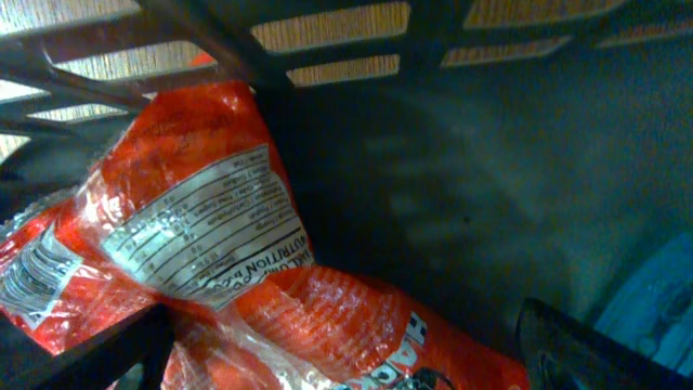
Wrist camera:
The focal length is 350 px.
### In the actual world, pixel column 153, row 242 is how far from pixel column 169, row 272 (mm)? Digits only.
7

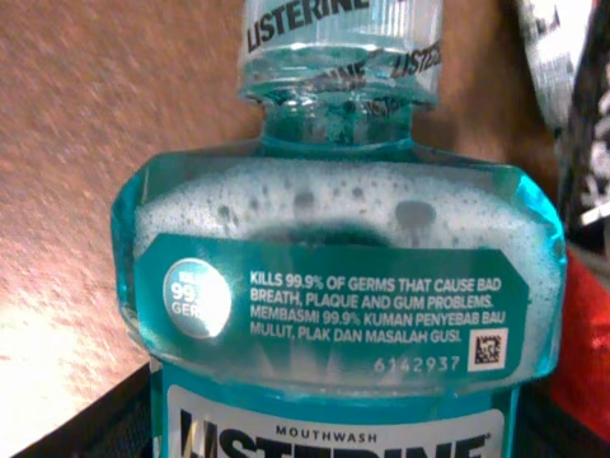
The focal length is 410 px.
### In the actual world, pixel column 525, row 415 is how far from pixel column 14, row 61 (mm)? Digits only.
126

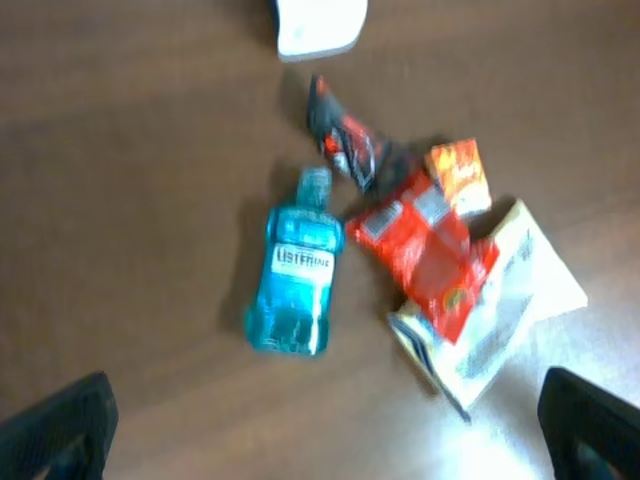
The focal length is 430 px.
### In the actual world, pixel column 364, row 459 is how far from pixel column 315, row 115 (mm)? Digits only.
349

